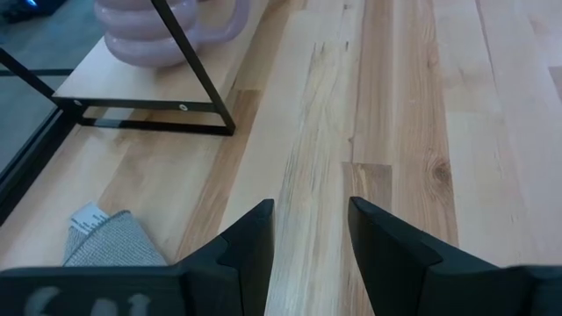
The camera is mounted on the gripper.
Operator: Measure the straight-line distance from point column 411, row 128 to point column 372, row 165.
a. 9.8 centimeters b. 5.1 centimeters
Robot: b. 5.1 centimeters
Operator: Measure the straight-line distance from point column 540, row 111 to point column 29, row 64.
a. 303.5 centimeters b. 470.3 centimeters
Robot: a. 303.5 centimeters
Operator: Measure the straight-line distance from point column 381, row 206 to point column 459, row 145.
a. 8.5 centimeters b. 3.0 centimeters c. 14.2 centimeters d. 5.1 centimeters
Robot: a. 8.5 centimeters
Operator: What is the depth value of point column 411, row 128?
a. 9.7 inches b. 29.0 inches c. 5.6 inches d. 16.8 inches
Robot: a. 9.7 inches
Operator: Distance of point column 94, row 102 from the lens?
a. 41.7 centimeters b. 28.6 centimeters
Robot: b. 28.6 centimeters
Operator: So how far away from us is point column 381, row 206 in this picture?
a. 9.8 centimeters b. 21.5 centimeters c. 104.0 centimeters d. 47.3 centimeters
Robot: b. 21.5 centimeters
